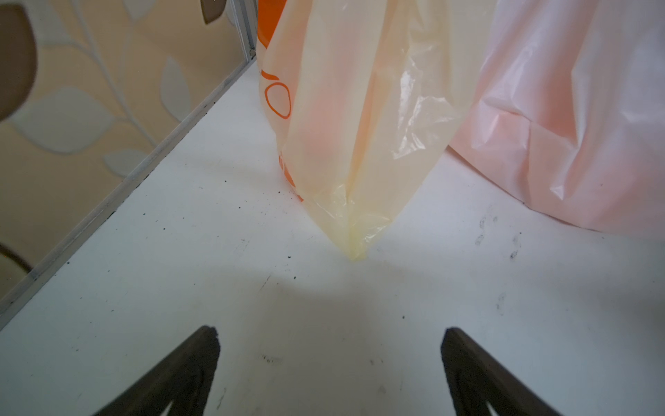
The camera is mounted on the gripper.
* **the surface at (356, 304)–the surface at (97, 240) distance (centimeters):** 20
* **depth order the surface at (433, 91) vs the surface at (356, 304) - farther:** surface at (356, 304)
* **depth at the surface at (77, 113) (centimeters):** 21
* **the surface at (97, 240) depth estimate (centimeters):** 18
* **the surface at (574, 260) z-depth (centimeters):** 17
